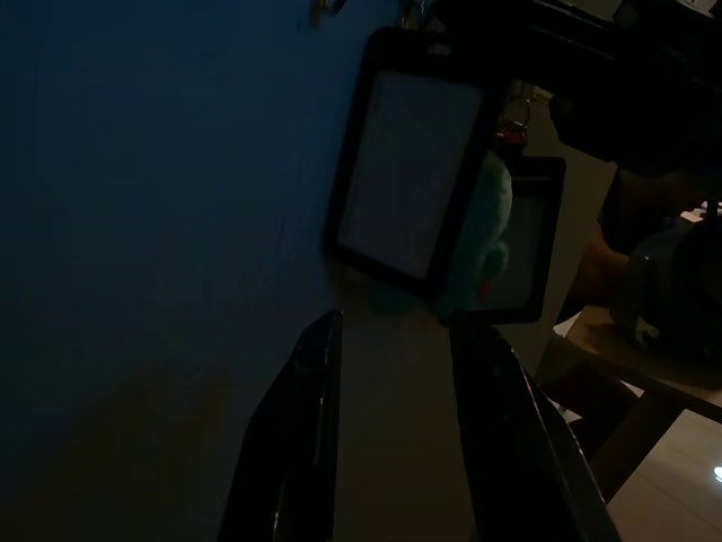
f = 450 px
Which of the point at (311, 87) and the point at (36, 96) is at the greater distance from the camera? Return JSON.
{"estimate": "point at (311, 87)"}
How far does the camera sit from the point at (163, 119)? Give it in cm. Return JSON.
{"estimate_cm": 15.1}
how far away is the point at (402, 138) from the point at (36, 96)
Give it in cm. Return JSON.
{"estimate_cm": 13.1}
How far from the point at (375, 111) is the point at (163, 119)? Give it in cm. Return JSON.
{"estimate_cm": 9.0}
